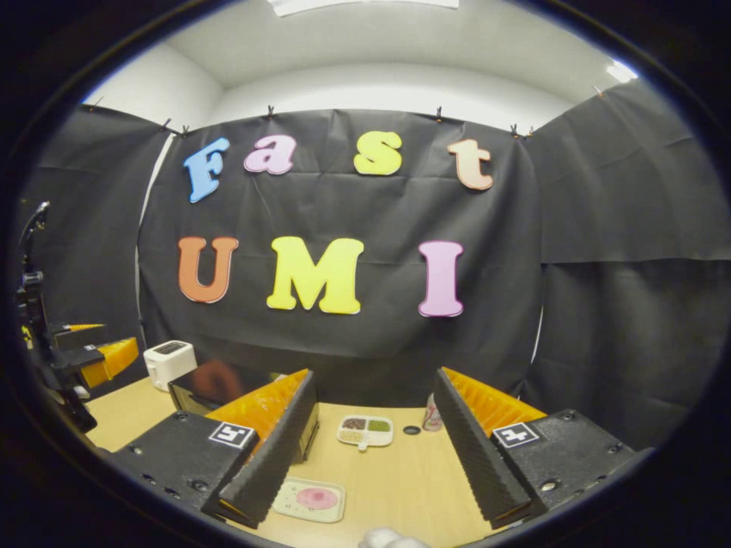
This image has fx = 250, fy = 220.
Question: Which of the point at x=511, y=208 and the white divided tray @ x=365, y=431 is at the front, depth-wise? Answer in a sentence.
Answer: Of the point at x=511, y=208 and the white divided tray @ x=365, y=431, the shallower in depth is the white divided tray @ x=365, y=431.

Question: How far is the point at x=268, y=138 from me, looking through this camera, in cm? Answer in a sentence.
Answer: Looking through the camera, the point at x=268, y=138 is about 83.4 cm away.

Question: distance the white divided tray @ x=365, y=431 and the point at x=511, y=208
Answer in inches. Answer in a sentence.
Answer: The estimated distance from the point at x=511, y=208 to the white divided tray @ x=365, y=431 is 40.2 in.

